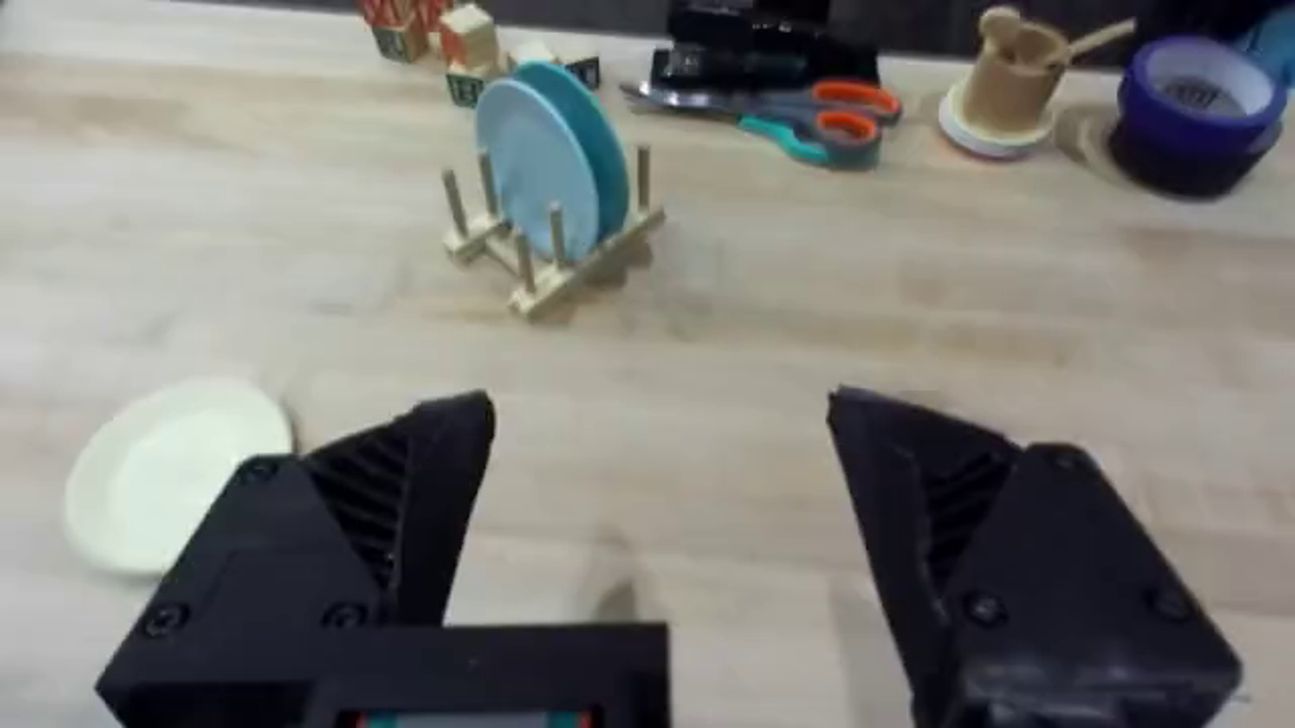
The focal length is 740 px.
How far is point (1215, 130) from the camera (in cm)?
48.3
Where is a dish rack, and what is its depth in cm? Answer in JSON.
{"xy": [551, 276], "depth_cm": 46.7}
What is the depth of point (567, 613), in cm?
37.2
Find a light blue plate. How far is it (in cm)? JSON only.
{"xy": [547, 77], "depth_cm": 41.9}
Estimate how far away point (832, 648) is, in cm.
36.5
